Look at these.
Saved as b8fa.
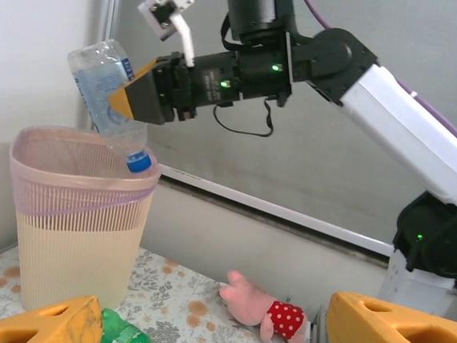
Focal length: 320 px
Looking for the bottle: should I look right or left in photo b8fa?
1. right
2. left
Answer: 2.
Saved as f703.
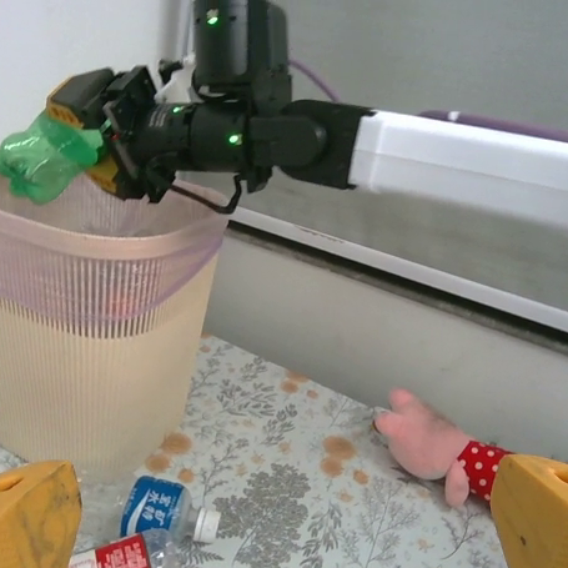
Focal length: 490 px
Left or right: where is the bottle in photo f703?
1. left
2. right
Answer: 1.
